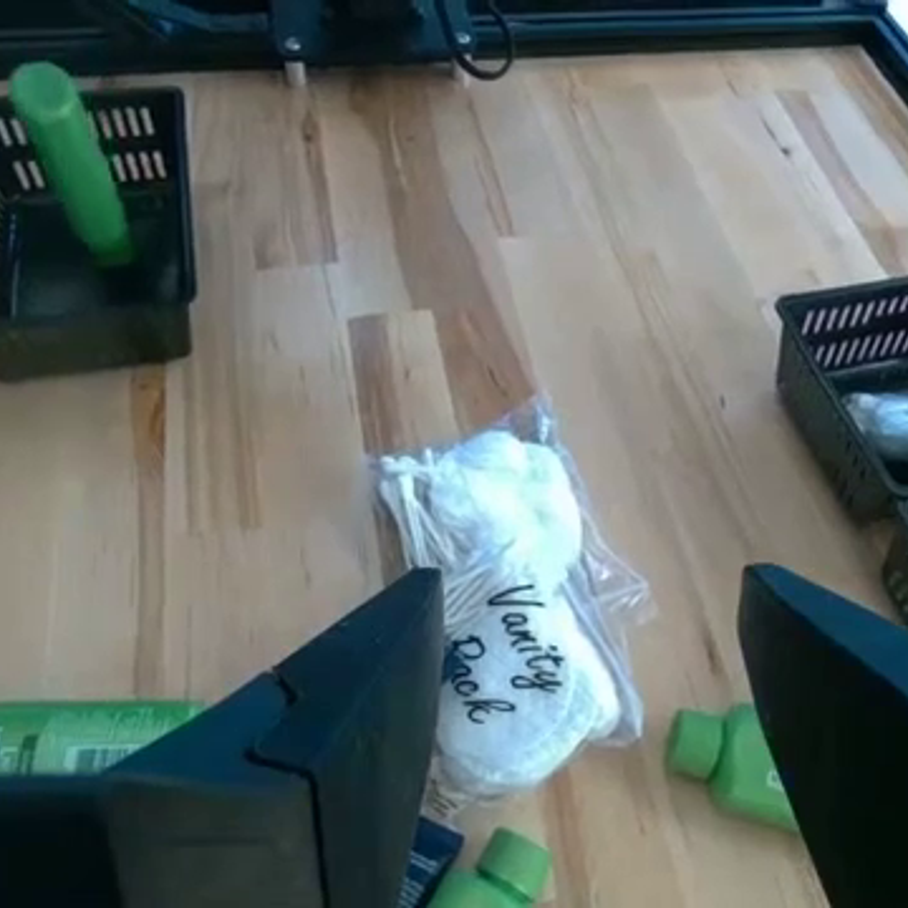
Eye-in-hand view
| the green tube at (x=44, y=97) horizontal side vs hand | Left |
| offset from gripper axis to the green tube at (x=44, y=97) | 21.4 cm left, 7.7 cm up |
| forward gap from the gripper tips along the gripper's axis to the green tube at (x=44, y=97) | 27.4 cm |
